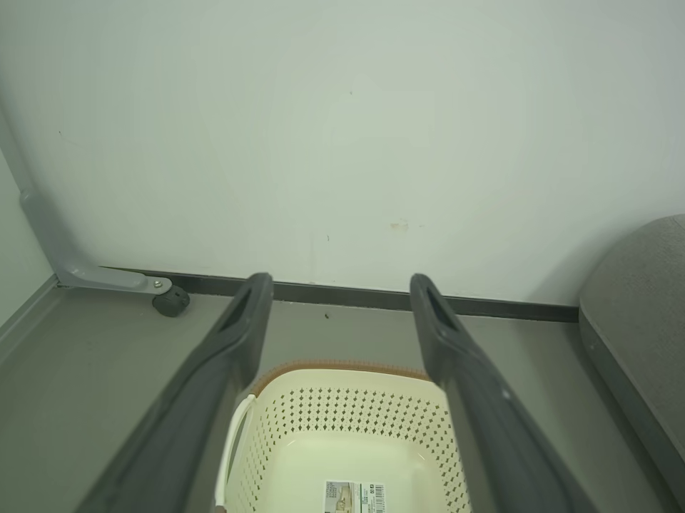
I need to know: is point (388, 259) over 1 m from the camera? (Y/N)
N.
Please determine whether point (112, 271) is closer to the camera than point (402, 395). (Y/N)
N.
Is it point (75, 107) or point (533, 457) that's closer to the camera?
Point (533, 457).
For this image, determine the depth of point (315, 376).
The depth is 0.462 m.
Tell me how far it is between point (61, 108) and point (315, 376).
approx 0.559 m
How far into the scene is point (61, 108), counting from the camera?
Around 0.516 m.
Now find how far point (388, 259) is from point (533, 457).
approx 0.633 m
